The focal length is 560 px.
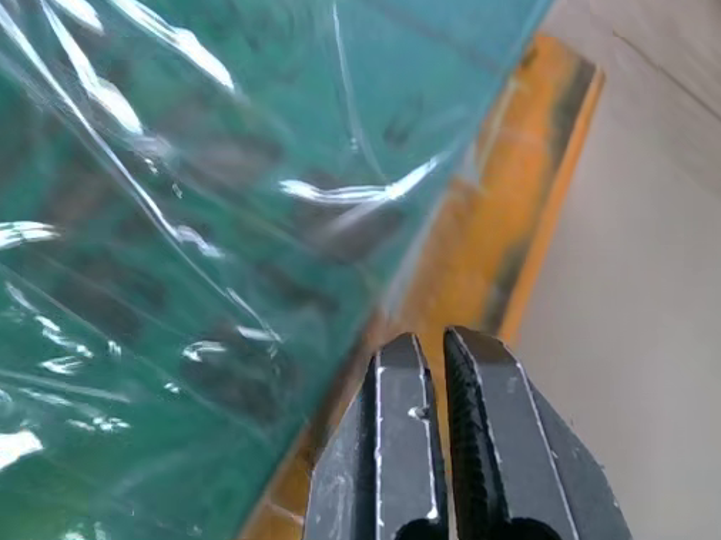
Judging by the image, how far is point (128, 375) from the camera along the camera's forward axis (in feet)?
0.31

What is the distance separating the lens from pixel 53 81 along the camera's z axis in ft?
0.34

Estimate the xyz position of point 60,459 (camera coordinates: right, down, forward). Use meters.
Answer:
(-0.047, 0.030, 0.087)

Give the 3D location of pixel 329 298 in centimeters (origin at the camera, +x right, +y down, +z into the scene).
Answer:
(-0.6, 0.5, 10.7)

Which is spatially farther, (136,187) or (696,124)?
(696,124)

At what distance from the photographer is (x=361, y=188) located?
0.12 m

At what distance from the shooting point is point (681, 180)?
207 millimetres

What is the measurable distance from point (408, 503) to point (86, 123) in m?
0.09

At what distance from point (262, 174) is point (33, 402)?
0.06m

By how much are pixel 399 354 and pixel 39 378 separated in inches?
2.29

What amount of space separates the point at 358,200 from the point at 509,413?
57mm

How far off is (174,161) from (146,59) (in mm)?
22

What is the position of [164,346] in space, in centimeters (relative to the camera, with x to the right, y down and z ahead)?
(-3.3, 1.3, 9.6)

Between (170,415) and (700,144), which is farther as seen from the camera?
(700,144)

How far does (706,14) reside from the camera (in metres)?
0.24

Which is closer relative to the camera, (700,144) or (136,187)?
(136,187)

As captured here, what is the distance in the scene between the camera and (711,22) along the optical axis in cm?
24.3

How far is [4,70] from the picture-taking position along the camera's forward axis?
10.1 cm

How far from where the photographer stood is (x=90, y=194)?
10.0 centimetres

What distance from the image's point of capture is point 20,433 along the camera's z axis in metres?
0.09

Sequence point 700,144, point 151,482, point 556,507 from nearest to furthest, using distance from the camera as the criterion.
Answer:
point 556,507 → point 151,482 → point 700,144

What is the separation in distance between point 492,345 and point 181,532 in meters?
0.06

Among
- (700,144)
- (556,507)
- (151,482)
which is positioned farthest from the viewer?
(700,144)
